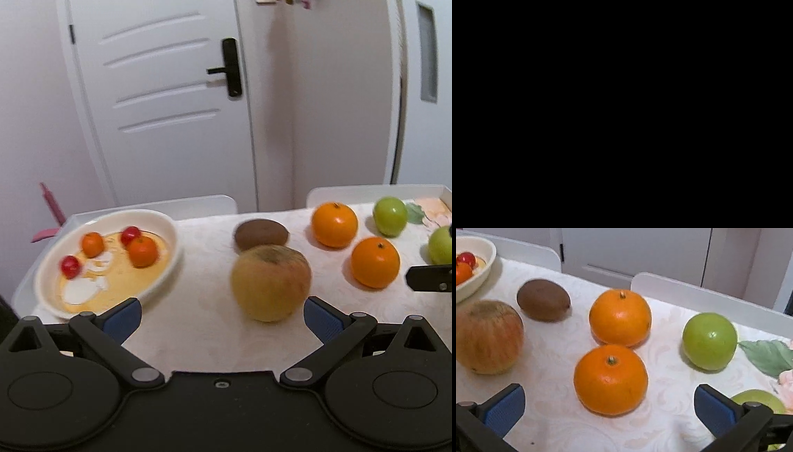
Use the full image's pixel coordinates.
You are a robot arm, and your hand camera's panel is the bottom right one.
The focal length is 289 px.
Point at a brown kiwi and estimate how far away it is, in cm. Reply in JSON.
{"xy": [544, 300], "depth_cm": 30.0}
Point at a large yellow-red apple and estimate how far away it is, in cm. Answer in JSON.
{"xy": [485, 337], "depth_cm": 21.6}
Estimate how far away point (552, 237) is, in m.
1.466
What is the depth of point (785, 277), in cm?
30.9
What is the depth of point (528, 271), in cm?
39.1
